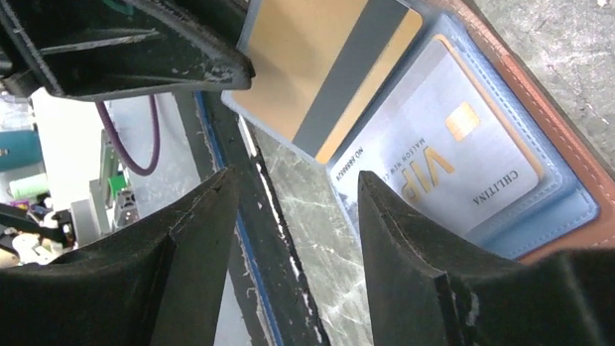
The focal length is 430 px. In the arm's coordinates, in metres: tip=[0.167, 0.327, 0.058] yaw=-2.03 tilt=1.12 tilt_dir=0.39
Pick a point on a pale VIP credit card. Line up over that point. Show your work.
Pale VIP credit card: at (439, 145)
Spot straight below the gripper: (375, 160)
Gap right in the picture: about 0.030 m
Gap up in the picture: about 0.014 m
Picture right, in the arm's axes = (cos(yaw), sin(yaw)) = (cos(-2.03), sin(-2.03)) = (-0.443, -0.896)
Picture up, in the arm's axes = (-sin(yaw), cos(yaw)) = (0.896, -0.443)
Move = gap right * picture right + gap up * picture up = 0.030 * (-0.443, -0.896) + 0.014 * (0.896, -0.443) = (-0.001, -0.033) m
New position = tip + move = (0.167, 0.327) + (-0.001, -0.033) = (0.166, 0.294) m
Distance to move = sqrt((-0.001)^2 + (-0.033)^2) = 0.033 m
Lined up before the move (within 0.02 m)? 0.033 >= 0.02, so no
